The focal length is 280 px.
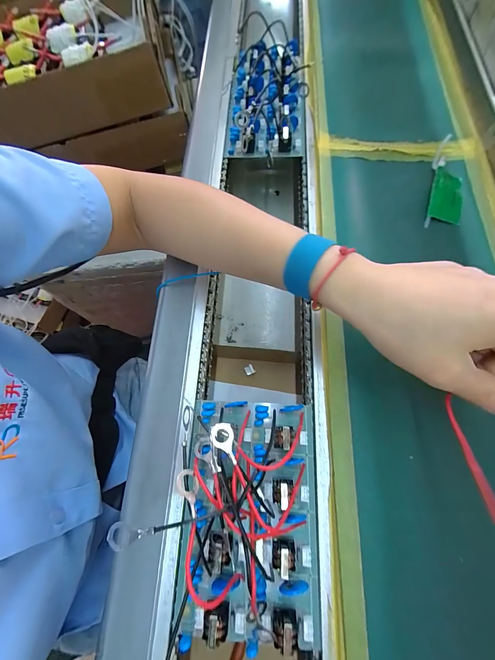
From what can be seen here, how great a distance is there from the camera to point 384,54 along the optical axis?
0.427 meters

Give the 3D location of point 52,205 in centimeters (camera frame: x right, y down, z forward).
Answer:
(-12.8, -8.2, 18.1)

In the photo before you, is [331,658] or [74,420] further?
[74,420]

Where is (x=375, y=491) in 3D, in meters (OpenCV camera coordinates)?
(0.105, 0.134, 0.240)

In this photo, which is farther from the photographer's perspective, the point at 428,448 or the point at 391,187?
the point at 391,187

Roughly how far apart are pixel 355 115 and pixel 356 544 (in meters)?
0.595

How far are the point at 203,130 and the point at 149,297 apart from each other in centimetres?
39.9

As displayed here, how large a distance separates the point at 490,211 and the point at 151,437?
0.399 m

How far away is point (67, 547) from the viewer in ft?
0.698

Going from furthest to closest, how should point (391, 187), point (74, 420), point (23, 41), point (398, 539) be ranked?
point (23, 41) → point (391, 187) → point (74, 420) → point (398, 539)

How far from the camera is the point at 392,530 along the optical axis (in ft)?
0.740

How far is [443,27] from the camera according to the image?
0.410m

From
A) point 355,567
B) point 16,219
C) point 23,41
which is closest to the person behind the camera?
point 16,219

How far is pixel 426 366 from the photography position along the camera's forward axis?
0.548ft

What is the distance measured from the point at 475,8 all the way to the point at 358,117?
1.403 feet

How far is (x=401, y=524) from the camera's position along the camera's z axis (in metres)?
0.226

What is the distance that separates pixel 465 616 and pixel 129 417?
36.1 cm

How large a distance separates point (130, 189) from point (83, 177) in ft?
0.118

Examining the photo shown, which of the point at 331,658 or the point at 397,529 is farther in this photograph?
the point at 397,529

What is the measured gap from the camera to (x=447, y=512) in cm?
22.0

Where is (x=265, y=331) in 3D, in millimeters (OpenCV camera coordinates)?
(22, 2, 379)

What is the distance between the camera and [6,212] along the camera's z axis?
0.544 ft

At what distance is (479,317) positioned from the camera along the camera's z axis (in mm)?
153
